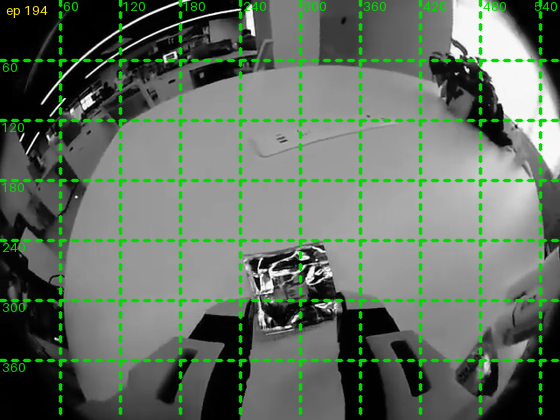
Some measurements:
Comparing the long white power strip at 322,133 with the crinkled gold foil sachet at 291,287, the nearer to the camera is the crinkled gold foil sachet.
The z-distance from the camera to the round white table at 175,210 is 208 mm.
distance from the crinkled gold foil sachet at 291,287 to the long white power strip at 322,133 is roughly 252 mm
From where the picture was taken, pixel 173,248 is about 178 mm away.
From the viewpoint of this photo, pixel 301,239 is 177 mm away.
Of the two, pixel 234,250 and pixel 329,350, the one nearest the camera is pixel 329,350.
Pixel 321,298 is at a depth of 110 mm.
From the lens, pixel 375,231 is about 176 mm away.
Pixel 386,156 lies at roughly 246 mm from the camera.
